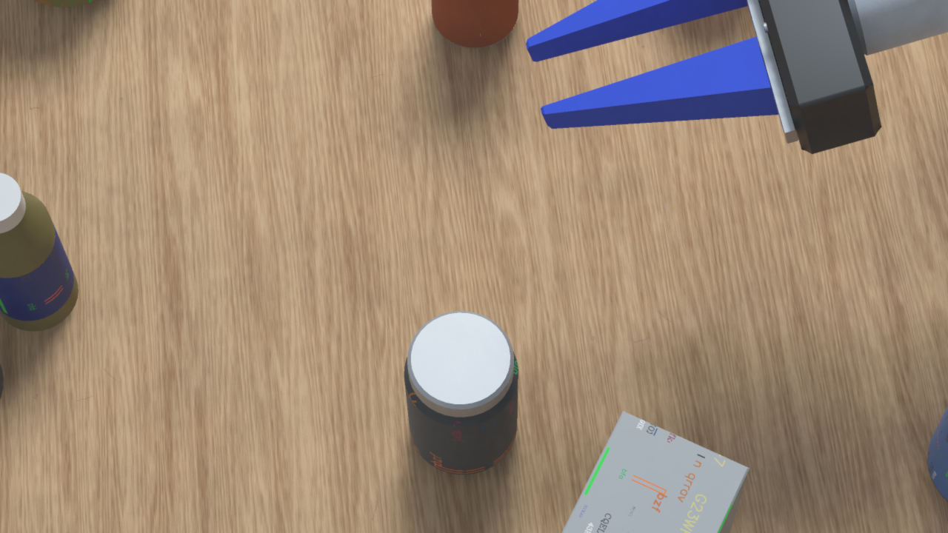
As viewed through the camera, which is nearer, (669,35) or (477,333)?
(477,333)

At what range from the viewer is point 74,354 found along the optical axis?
4.041 ft

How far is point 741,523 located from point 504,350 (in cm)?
17.5

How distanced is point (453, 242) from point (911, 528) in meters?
0.31

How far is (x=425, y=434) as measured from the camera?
3.790 feet

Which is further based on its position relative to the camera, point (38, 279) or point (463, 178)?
point (463, 178)

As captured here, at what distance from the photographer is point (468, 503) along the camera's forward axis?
1191 mm

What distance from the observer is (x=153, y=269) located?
1254 mm

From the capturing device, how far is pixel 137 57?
1.32 metres

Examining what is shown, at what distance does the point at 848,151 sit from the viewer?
1283 mm

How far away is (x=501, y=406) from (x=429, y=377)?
4.2 centimetres

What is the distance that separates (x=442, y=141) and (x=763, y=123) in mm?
193

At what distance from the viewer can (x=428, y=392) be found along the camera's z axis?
1112 millimetres

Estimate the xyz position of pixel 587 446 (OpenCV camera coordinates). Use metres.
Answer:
(0.063, 0.101, 1.204)

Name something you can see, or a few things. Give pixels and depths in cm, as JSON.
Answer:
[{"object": "jar", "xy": [461, 392], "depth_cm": 111.1}]

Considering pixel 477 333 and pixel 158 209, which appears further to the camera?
pixel 158 209

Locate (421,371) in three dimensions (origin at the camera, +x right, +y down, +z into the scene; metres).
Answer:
(-0.027, 0.054, 1.117)

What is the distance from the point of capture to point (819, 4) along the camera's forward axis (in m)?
1.01
